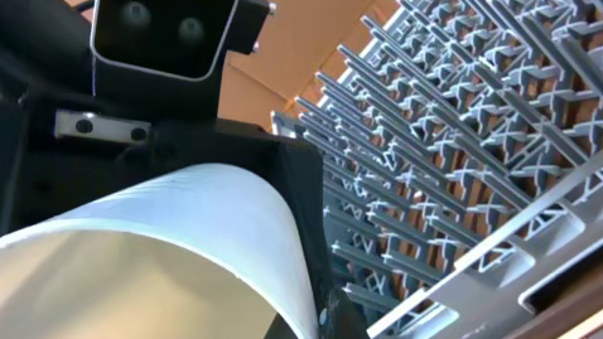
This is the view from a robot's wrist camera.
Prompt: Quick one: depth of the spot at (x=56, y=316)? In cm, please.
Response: 9.6 cm

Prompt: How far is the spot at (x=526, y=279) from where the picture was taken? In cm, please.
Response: 28.9 cm

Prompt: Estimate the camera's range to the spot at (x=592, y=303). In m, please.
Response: 0.283 m

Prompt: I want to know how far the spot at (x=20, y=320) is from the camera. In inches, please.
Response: 3.6 in

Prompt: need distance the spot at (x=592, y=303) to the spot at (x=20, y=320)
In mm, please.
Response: 336 mm

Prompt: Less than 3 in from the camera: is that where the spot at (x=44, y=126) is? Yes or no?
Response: no

